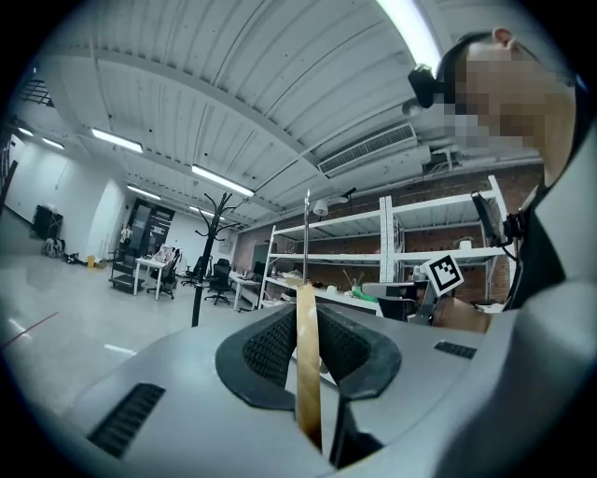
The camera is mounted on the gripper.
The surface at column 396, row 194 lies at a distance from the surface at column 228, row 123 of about 2.55 m.
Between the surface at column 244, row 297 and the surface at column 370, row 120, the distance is 5.10 m.
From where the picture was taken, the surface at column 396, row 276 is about 1.39 m away.
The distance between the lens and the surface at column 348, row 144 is 1.64 m.
